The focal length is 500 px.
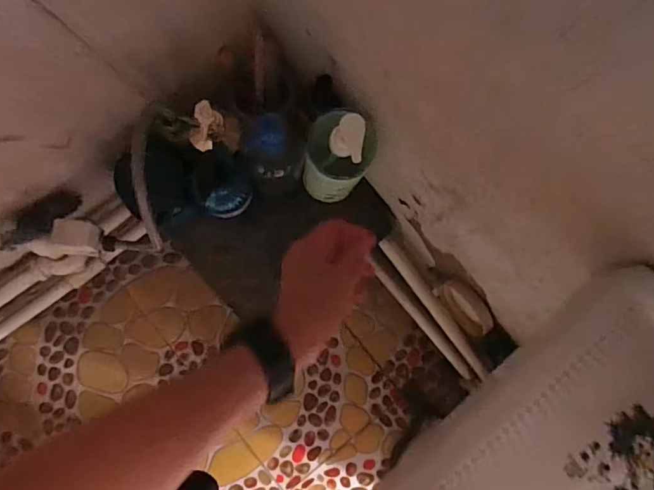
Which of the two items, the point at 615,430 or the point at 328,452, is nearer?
the point at 615,430

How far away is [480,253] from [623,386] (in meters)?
0.271

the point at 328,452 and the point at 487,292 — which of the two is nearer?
the point at 487,292

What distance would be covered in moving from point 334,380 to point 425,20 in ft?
2.441

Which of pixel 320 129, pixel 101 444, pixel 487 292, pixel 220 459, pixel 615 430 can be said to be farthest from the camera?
pixel 220 459

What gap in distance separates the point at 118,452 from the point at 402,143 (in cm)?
43.1

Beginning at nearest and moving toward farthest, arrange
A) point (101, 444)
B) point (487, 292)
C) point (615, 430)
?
point (101, 444) → point (615, 430) → point (487, 292)

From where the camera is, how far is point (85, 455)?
279mm

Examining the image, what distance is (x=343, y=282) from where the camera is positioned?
0.390m

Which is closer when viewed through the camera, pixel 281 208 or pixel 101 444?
pixel 101 444

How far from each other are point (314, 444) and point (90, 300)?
0.523 meters

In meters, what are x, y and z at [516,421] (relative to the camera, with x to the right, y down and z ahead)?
(0.136, 0.127, 0.364)

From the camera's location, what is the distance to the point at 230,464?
0.964m

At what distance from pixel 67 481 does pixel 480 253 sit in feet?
1.640

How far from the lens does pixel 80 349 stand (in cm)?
97.4

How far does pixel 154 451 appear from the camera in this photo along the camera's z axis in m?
0.307

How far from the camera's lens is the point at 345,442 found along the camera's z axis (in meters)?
0.996

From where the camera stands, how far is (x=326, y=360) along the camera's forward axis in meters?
1.000

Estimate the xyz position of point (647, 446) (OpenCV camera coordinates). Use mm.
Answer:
(231, 146, 367)

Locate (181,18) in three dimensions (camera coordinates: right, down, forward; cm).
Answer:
(-15.6, -24.2, 53.3)

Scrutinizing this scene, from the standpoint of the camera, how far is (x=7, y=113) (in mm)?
501

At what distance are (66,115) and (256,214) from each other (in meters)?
0.302

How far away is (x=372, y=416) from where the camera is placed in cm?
99.7
